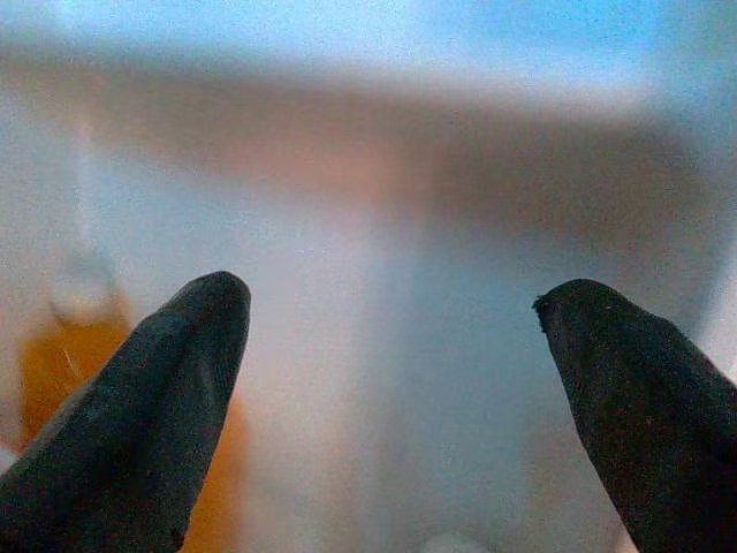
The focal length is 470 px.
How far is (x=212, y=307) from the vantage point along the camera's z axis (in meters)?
0.081

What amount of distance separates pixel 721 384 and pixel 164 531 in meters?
0.080

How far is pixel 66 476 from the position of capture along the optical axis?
53mm

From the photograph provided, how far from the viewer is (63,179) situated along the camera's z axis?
0.866ft

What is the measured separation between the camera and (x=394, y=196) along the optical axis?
0.612 feet

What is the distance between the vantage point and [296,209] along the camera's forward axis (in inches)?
8.21

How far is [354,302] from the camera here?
211 mm

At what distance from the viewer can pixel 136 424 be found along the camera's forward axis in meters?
0.058

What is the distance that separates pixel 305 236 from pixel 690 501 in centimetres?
17.3

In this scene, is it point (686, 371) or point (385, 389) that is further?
point (385, 389)

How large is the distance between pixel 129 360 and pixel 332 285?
0.486 feet

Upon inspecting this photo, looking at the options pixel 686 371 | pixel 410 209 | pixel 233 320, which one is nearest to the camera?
pixel 686 371

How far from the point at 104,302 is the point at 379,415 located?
172mm

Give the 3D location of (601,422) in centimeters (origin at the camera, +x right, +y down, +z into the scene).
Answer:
(4.0, 2.5, 7.7)

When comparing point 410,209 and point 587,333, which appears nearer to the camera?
point 587,333

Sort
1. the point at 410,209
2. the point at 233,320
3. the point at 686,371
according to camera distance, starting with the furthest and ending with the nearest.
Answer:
1. the point at 410,209
2. the point at 233,320
3. the point at 686,371

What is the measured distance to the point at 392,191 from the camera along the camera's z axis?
0.186 m

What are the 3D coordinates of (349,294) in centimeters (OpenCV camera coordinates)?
(-0.7, 1.0, 21.1)

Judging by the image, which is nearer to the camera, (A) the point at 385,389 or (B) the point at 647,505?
(B) the point at 647,505

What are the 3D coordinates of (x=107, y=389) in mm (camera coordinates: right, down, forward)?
(-34, 16, 61)

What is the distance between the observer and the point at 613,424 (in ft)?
0.244

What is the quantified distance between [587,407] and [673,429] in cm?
2.0
